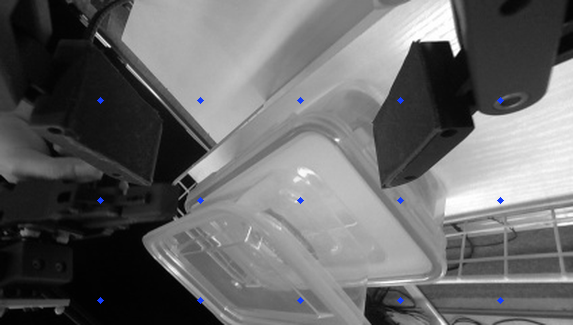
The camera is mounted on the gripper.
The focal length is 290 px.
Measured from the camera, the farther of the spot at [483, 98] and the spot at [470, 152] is the spot at [470, 152].
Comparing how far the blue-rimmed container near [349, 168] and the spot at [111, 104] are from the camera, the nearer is the spot at [111, 104].
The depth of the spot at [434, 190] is 18.9 centimeters.
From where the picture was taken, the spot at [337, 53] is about 18.8 centimeters away.
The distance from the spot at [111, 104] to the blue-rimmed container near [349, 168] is 11.2 centimeters.
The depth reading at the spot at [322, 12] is 37.5 centimeters.
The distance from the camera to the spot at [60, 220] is 23.0 centimeters.
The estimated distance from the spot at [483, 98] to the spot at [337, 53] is 13.8 centimeters.
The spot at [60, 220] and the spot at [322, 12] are 35.8 centimeters apart.
